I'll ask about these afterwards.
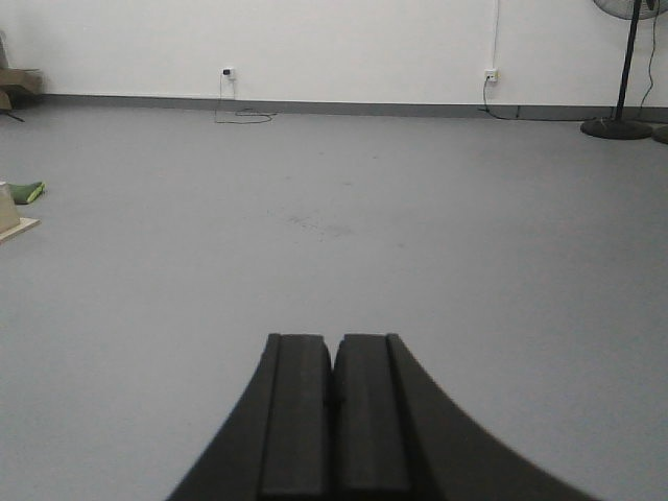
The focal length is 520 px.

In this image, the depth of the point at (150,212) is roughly 2.46 m.
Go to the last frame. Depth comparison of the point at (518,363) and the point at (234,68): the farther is the point at (234,68).
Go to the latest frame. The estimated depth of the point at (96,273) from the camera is 1.96 m.
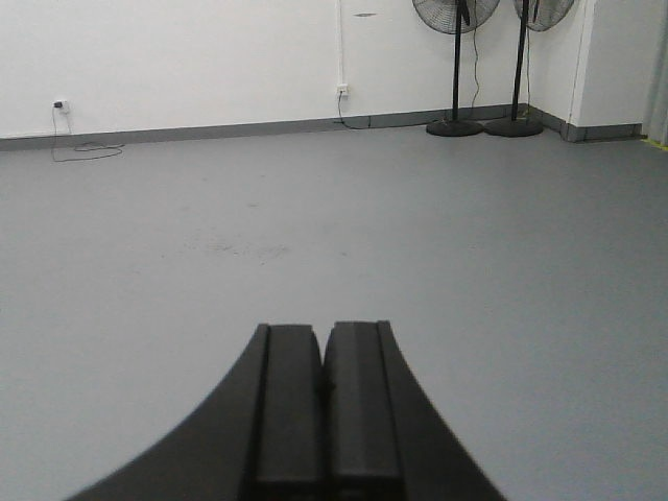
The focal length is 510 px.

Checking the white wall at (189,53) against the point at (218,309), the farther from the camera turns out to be the white wall at (189,53).
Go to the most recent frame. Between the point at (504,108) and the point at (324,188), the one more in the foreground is the point at (324,188).
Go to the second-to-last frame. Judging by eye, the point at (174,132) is 3.75 m from the camera.
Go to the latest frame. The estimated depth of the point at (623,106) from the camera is 3.19 m.
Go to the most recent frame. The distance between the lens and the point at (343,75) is 3.71 m.
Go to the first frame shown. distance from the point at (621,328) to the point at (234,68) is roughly 3.46 m
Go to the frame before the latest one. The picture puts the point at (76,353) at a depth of 1.53 m.
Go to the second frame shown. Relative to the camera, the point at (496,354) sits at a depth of 1.46 m.
